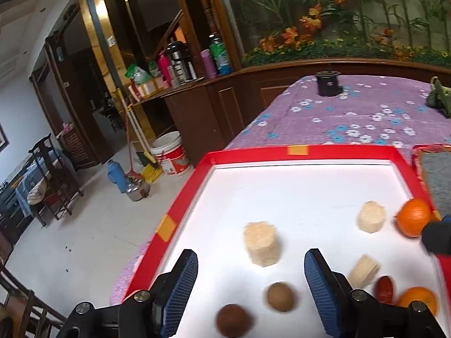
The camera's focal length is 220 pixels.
Which way across the photo must the tan chunk seen at (260, 236) be dragged so that it reaches the purple flowered cloth seen at (381, 111)? Answer right or left.
=> right
in this photo, which way does the orange fruit seen at (413, 217) have to slide to end up at the tan chunk seen at (260, 236): right or left?
=> left
Hey, can you tell me whether the purple flowered cloth seen at (381, 111) is closer to the camera or farther from it than the tan chunk seen at (260, 236)?
=> farther
Does sliding the orange fruit seen at (413, 217) across to the purple flowered cloth seen at (381, 111) bring it closer to the camera or take it farther from the camera?
=> farther
Based on the image, is the tan chunk seen at (260, 236) more than 1.1 centimeters across? Answer yes or no.
=> yes
The tan chunk seen at (260, 236) remains still. In the picture, must the purple flowered cloth seen at (381, 111) travel down or up to get to it?
=> down
